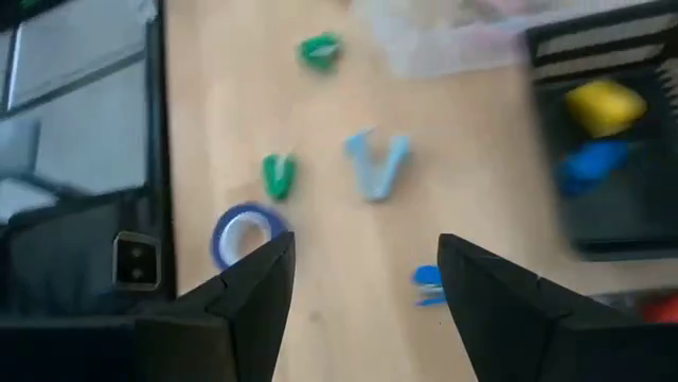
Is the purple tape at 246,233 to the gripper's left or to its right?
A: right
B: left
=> B
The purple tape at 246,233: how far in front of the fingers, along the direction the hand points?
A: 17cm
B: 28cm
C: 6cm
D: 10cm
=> A
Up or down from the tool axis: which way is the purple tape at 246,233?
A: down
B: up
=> A
